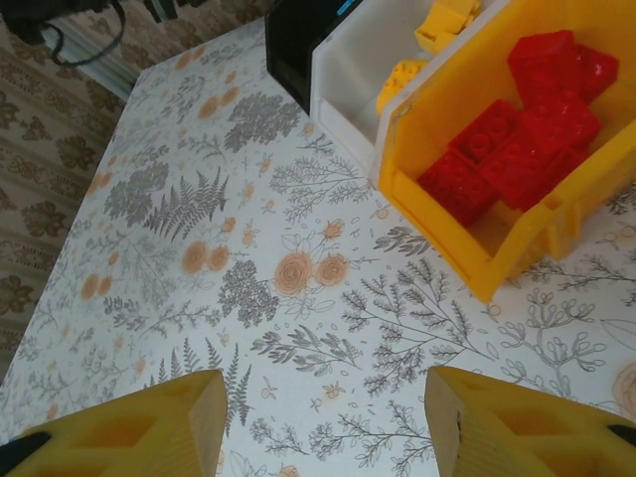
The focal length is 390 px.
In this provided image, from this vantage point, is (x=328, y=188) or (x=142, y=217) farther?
(x=142, y=217)

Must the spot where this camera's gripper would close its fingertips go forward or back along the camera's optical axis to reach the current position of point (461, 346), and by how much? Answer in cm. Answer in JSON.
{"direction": "forward", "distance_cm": 16.1}

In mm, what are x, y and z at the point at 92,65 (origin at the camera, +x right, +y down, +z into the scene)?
(-445, -338, 749)

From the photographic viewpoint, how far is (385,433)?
259 mm

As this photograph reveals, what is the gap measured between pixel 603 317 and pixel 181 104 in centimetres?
60.3

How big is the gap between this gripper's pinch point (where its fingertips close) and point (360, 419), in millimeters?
202

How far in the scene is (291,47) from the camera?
0.435m

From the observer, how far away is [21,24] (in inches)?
12.27

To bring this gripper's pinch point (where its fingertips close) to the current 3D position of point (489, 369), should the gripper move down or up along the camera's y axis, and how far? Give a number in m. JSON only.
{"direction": "down", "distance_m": 0.046}

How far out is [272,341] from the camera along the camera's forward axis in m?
0.339

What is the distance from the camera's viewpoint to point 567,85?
241mm

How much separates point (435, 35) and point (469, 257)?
0.208m

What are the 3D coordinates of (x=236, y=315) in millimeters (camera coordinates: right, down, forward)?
(-82, 75, 374)

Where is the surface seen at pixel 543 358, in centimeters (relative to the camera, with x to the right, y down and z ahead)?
(13.2, 7.1, 22.8)

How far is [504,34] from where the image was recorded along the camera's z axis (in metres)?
0.245

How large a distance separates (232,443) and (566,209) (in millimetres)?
300

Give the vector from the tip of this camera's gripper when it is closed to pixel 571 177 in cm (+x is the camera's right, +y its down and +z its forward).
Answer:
(11.9, -6.5, 9.0)

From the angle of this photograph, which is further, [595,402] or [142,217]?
[142,217]

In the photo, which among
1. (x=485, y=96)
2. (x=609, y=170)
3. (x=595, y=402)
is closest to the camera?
(x=609, y=170)

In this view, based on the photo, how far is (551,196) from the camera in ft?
0.609

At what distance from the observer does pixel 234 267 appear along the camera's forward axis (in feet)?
1.313

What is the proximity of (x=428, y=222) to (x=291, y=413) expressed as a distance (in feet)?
0.594

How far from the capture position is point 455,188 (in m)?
0.272

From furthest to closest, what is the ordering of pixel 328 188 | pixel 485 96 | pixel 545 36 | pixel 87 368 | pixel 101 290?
1. pixel 101 290
2. pixel 87 368
3. pixel 328 188
4. pixel 485 96
5. pixel 545 36

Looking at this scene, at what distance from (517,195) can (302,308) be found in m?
0.188

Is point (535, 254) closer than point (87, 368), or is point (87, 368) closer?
point (535, 254)

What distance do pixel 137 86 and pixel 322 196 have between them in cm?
57.0
